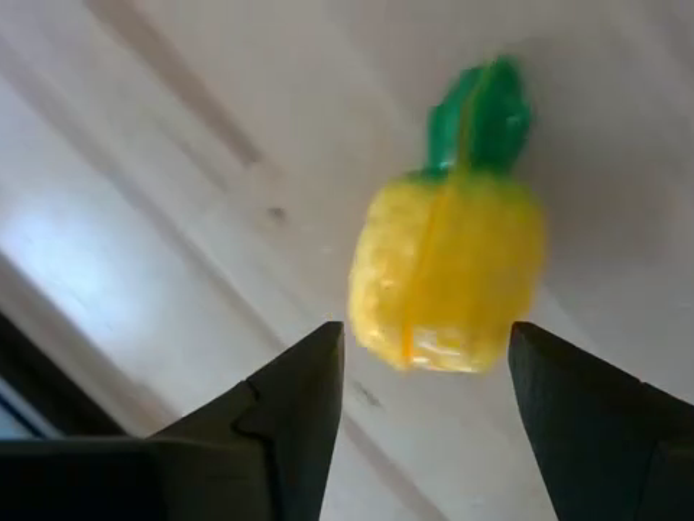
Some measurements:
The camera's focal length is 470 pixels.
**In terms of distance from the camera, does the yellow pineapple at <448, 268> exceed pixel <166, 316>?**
No

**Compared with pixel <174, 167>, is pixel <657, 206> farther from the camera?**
No

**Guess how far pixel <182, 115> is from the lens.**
Around 0.154 m.

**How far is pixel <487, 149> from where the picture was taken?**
Depth: 0.111 m.

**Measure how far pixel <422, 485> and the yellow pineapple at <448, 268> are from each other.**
About 0.118 m, straight-line.

